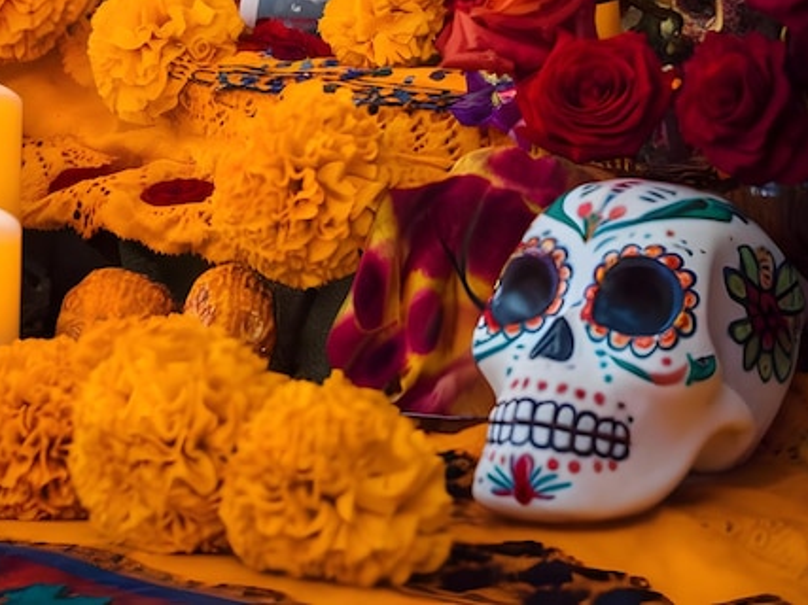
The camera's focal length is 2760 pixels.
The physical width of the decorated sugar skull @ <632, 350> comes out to 0.13 m.
